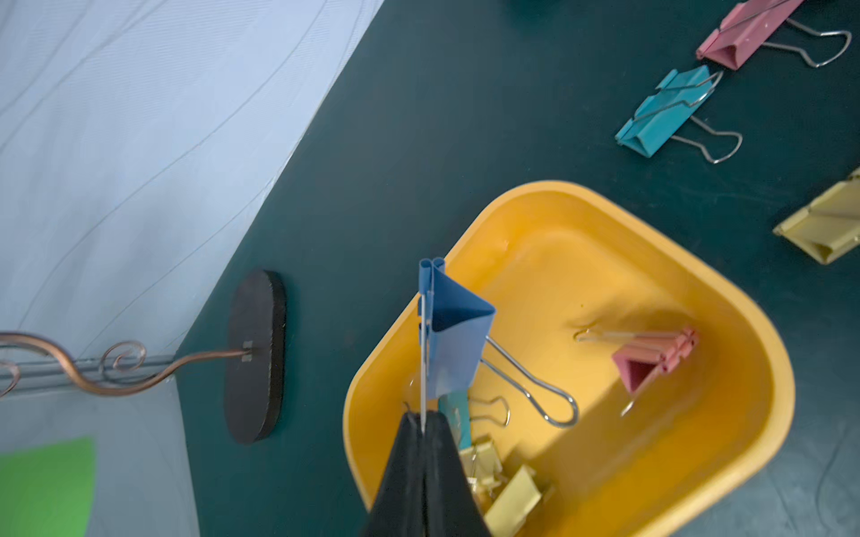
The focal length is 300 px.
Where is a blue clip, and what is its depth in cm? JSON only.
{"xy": [667, 108], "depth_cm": 19.0}
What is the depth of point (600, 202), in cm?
16.0
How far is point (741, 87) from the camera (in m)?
0.183
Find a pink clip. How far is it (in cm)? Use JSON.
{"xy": [646, 359], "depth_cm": 16.1}
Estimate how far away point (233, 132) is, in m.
0.422
